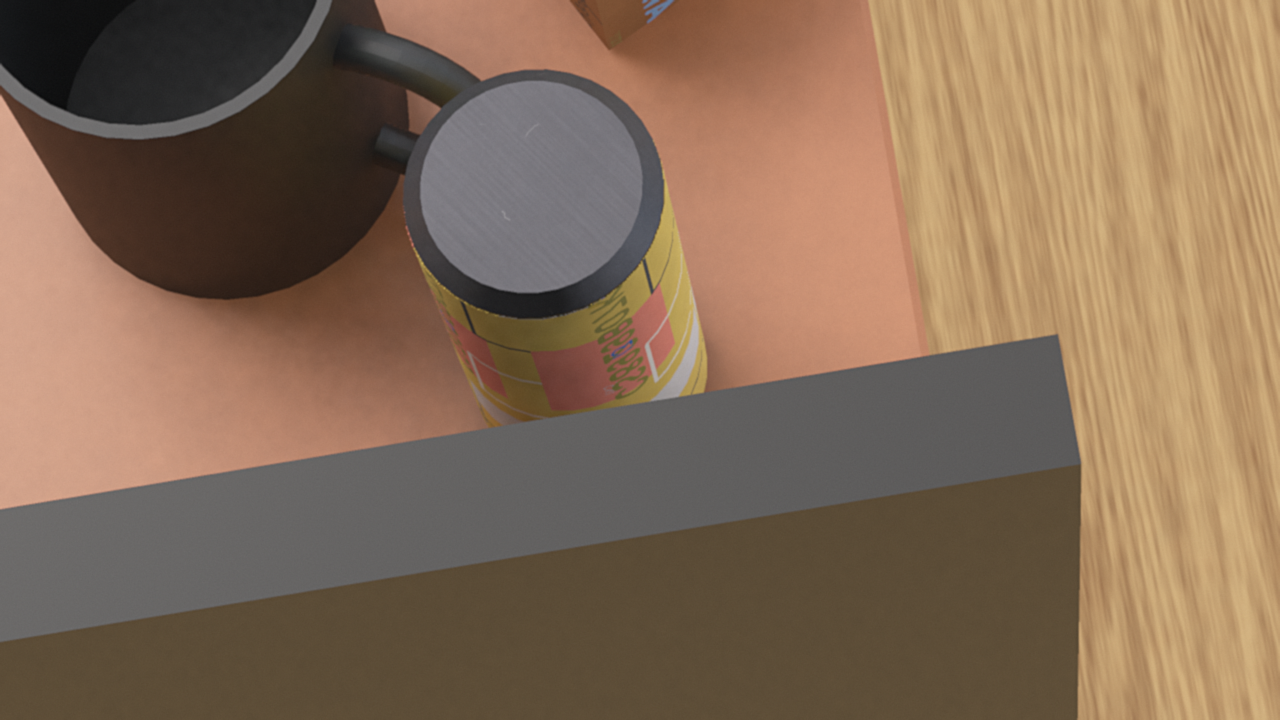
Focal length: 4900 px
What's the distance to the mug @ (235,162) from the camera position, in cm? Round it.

104 centimetres

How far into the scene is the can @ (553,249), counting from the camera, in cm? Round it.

98 centimetres

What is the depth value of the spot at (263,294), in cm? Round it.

112 centimetres

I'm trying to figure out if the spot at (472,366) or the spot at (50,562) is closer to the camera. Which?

the spot at (50,562)

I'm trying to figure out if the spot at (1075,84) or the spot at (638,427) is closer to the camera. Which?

the spot at (638,427)

